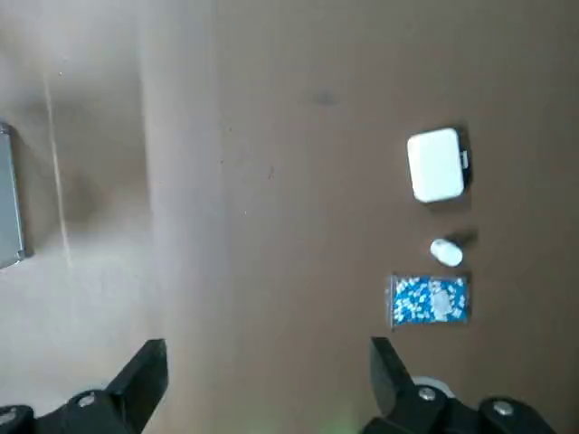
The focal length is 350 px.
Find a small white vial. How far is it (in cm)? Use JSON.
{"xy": [446, 250], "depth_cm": 56.8}
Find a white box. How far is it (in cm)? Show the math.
Pixel: (434, 165)
Endpoints: (432, 130), (443, 200)
Size in the image = √((443 − 432)² + (200 − 130)²) = 71 px
Real size ≈ 11.2 cm
Distance from the camera = focal length × real size ÷ size in the image = 350 × 11.2 ÷ 71 = 55.2 cm
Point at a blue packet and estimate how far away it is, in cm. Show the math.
Pixel: (431, 299)
Endpoints: (387, 301), (469, 301)
Size in the image = 469 − 387 = 82 px
Real size ≈ 14.4 cm
Distance from the camera = focal length × real size ÷ size in the image = 350 × 14.4 ÷ 82 = 61.5 cm
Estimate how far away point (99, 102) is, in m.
0.587
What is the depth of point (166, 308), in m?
0.644
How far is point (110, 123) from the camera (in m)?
0.592
